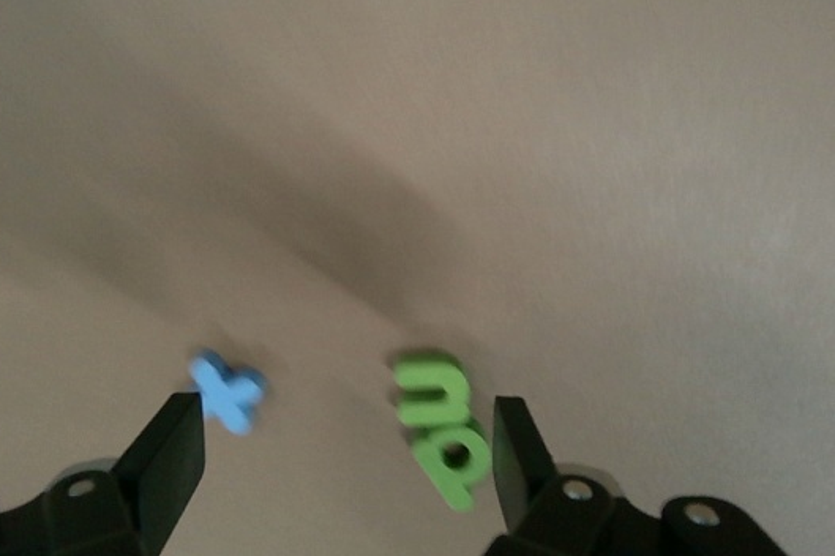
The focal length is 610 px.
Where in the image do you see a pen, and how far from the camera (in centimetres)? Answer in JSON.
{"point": null, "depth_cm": null}

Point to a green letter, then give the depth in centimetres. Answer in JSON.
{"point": [430, 413], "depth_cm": 20.9}

